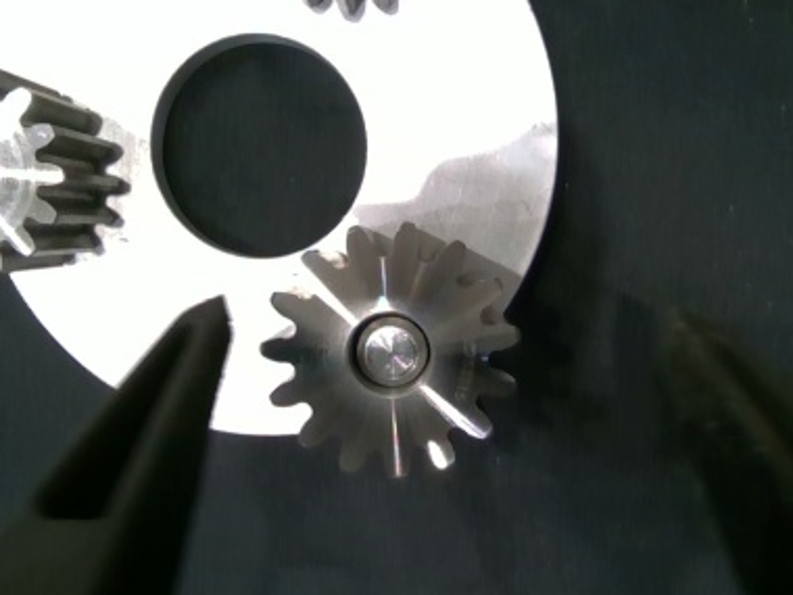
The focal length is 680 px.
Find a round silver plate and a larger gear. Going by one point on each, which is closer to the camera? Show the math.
Round silver plate: pixel (105, 32), depth: about 15.1 cm
Larger gear: pixel (387, 353), depth: about 11.9 cm
Comparison: 11.9 < 15.1
Answer: larger gear
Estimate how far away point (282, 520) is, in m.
0.180
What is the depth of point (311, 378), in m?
0.120
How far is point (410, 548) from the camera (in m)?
0.180
